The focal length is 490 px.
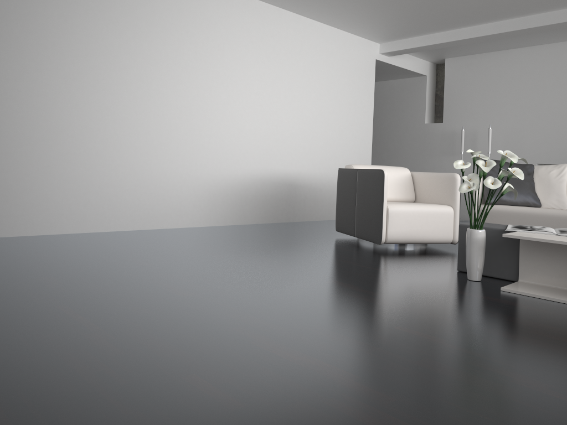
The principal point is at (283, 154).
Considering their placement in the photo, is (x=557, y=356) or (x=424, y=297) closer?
(x=557, y=356)

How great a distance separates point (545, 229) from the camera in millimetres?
2923

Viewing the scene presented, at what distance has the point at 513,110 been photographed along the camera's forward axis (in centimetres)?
690

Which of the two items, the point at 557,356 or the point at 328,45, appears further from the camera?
the point at 328,45

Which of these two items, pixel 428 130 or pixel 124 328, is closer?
pixel 124 328

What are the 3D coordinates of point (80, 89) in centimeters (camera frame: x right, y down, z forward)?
(-171, -54, 410)

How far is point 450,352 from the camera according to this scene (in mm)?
1711

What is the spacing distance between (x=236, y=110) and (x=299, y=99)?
990mm

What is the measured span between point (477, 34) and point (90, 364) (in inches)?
227

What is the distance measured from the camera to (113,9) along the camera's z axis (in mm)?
4299

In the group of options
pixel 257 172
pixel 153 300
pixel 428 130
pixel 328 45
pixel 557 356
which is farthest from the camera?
pixel 428 130

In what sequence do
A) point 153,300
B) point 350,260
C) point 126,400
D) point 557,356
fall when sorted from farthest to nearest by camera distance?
1. point 350,260
2. point 153,300
3. point 557,356
4. point 126,400

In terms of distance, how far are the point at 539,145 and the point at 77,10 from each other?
588 centimetres

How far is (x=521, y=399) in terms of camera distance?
1369 mm

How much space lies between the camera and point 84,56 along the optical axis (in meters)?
4.13

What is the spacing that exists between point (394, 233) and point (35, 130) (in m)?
2.99

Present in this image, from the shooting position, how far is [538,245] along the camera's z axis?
286cm

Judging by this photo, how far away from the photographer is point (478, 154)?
2980 mm

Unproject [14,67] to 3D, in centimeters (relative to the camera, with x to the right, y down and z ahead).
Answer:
(-207, -67, 376)

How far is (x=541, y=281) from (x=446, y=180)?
1.53m

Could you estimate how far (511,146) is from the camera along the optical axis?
6.89 metres

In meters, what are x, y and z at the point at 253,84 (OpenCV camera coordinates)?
(-0.33, -0.77, 5.41)

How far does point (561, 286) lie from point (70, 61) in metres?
3.89
